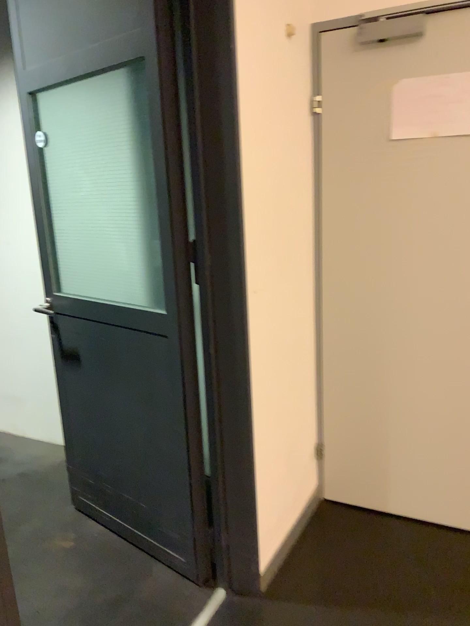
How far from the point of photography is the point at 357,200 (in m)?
2.09

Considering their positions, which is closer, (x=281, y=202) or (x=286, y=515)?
(x=281, y=202)

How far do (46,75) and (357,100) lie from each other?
1171 millimetres

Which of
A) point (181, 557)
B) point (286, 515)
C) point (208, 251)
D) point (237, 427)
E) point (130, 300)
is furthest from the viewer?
point (286, 515)

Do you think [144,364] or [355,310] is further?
[355,310]

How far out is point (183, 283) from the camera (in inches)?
67.2

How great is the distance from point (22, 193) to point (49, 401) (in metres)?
1.23

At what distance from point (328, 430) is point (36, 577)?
4.38 feet

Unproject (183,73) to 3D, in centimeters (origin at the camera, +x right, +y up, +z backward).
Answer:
(-16, 71, -155)

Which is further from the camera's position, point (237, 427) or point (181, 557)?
point (181, 557)

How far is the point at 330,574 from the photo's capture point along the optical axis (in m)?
1.96

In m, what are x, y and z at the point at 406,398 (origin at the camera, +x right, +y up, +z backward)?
(0.71, -0.37, -2.18)

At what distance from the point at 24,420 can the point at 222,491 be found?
1901 millimetres

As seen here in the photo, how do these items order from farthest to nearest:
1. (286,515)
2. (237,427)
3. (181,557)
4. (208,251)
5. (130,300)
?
(286,515), (181,557), (130,300), (237,427), (208,251)

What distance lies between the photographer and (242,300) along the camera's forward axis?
65.5 inches

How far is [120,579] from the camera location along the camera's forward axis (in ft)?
6.50

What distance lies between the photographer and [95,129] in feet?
5.98

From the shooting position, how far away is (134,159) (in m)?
1.71

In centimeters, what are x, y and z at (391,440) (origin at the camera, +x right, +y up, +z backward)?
(67, -56, -225)

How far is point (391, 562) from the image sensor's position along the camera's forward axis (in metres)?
2.02

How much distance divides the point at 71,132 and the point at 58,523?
1678 millimetres

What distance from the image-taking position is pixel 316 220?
2186 mm

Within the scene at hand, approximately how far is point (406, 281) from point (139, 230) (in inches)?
41.9
